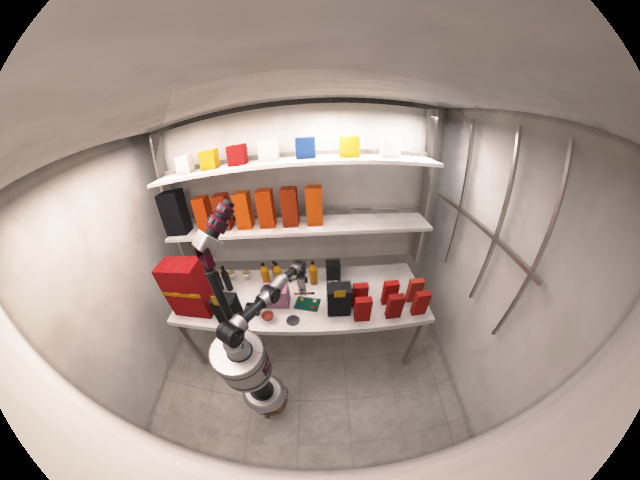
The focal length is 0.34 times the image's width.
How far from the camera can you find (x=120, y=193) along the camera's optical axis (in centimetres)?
137.3

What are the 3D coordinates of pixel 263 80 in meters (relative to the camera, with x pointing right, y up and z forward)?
(-0.267, 0.753, 0.814)

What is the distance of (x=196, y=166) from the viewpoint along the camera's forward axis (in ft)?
5.44

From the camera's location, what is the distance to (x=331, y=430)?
1.37 m

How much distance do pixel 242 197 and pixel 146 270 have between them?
1.35 metres

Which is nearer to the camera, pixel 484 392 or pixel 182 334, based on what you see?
pixel 484 392

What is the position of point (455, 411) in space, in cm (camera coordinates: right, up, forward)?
(127.2, -161.0, 131.1)

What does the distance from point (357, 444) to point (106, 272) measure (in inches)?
100.47

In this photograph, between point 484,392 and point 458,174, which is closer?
point 484,392

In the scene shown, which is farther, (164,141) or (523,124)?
(164,141)

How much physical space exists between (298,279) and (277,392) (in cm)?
93.1

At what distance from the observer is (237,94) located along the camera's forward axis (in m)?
1.05

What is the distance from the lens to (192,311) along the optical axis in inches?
61.23

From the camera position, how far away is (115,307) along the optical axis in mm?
1241

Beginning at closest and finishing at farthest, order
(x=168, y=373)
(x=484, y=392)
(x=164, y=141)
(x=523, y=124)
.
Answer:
(x=523, y=124) < (x=484, y=392) < (x=164, y=141) < (x=168, y=373)

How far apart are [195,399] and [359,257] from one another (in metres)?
2.43

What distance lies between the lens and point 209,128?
1.57m

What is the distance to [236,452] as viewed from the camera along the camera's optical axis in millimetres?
1127

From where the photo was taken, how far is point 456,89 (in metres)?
0.79

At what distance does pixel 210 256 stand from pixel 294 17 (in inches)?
34.99

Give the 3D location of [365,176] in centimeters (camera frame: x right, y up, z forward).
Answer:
(40.2, 56.0, 184.2)

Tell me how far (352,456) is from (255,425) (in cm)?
88.4

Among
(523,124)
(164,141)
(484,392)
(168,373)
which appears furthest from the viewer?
(168,373)
